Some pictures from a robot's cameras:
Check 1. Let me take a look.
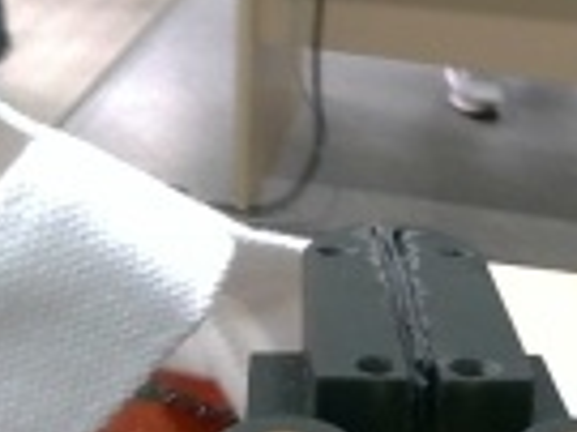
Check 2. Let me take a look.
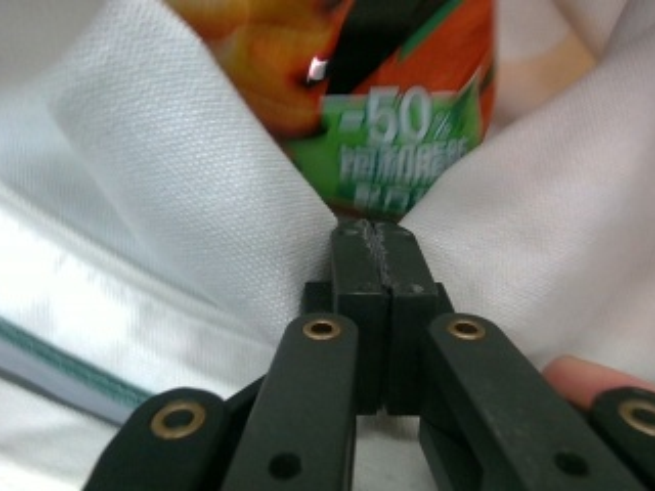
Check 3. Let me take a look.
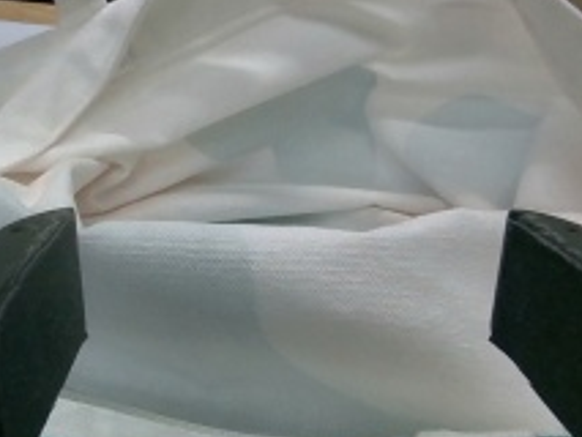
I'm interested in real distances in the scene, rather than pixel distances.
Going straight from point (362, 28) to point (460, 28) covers 0.04 meters.
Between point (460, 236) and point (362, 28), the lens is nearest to point (460, 236).
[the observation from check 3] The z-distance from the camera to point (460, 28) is 0.24 meters.
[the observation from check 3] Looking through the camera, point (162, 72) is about 0.25 meters away.
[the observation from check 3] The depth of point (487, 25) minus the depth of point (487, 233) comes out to 0.08 meters.
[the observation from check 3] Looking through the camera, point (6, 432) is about 0.07 meters away.
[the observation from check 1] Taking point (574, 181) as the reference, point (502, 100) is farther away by 0.29 meters.
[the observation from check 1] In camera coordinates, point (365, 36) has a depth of 1.51 meters.
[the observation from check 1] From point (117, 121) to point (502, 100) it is 0.90 meters.
